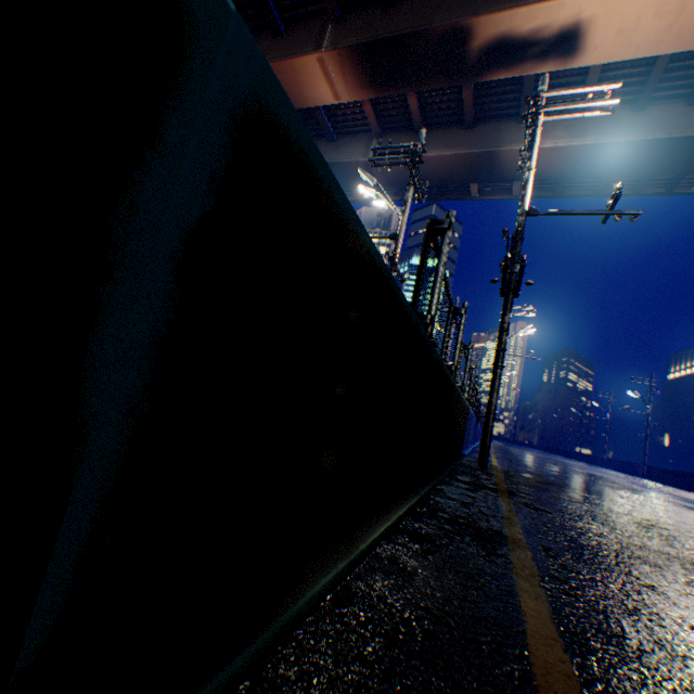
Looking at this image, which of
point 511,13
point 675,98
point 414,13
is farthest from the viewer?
point 675,98

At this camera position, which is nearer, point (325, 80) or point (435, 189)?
point (325, 80)

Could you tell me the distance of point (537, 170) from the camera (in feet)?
50.9

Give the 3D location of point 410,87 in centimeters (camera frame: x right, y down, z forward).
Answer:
(237, -969, 1295)

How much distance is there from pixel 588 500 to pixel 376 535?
5.90 m

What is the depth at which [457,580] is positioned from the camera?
1603 mm

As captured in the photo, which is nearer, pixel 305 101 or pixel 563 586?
pixel 563 586

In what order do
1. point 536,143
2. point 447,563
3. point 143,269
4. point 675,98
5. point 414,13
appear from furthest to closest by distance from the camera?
point 675,98, point 414,13, point 536,143, point 447,563, point 143,269

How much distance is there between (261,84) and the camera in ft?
2.48

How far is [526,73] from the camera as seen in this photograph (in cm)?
1153

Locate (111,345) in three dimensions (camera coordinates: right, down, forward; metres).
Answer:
(-0.37, 0.00, 0.54)

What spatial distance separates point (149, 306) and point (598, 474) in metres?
23.1

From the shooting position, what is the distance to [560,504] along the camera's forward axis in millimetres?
4641

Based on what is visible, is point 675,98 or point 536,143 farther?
point 675,98

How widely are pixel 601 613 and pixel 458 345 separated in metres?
4.06

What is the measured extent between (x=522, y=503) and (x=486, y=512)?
1.22m

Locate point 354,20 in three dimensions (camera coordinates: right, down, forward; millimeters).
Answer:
(249, -11527, 12234)

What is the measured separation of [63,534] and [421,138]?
13.2 metres

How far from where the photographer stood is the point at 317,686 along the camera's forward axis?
0.84 metres

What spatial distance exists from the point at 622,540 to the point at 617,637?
8.22ft

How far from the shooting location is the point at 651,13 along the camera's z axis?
30.6 feet

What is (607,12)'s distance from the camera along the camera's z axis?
949 centimetres

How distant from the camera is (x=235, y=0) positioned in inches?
512
